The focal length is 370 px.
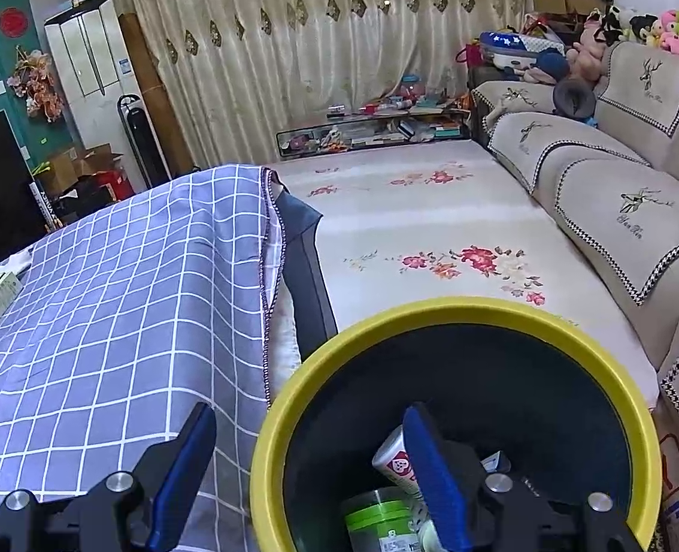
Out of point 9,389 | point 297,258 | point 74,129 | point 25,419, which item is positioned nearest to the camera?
point 25,419

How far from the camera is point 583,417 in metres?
0.200

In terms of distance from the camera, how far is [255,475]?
17.0cm

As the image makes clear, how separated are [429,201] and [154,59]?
7.783 ft

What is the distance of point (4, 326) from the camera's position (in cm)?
26.0

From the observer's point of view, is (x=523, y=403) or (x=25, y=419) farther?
(x=523, y=403)

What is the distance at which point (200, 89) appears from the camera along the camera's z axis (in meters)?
2.436

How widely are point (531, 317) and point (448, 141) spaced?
2.256 metres

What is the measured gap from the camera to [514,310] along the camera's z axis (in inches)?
9.47

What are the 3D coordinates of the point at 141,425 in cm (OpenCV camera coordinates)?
(-9.7, 7.2, 15.2)

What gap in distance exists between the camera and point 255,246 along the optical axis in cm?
33.5

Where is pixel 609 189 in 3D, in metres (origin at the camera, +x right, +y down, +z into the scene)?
(0.809, -0.282, 0.866)

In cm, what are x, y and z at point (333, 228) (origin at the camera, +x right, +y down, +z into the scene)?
(-2.1, -19.0, 145.6)

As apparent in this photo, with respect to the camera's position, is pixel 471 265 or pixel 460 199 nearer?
pixel 471 265

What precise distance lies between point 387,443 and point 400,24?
2.750m

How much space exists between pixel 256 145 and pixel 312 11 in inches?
45.77

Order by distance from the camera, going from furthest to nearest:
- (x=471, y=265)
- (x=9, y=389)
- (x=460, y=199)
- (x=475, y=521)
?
1. (x=460, y=199)
2. (x=471, y=265)
3. (x=9, y=389)
4. (x=475, y=521)

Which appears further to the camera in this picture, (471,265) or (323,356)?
(471,265)

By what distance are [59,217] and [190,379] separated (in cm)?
215.7

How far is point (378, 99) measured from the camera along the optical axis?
97.62 inches

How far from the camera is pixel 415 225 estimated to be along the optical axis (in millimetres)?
1377

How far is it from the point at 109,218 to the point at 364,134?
2.206 metres

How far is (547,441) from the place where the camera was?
237 millimetres
